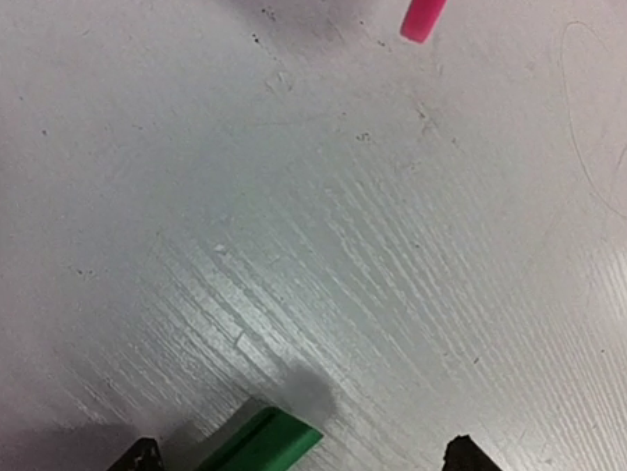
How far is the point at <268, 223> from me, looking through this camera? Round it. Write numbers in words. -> eleven centimetres
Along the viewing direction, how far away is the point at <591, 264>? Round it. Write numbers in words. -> seventeen centimetres
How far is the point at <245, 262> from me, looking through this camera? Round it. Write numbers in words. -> eleven centimetres
